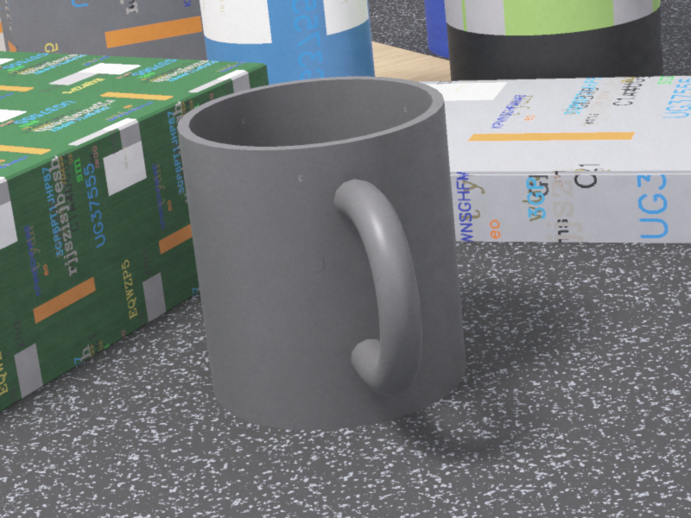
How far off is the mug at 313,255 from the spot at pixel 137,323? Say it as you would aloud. Eleven centimetres
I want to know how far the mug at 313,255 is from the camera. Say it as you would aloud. Forty-two centimetres
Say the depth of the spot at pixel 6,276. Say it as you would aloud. Forty-six centimetres
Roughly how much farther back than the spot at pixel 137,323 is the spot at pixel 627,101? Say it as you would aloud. Ten centimetres
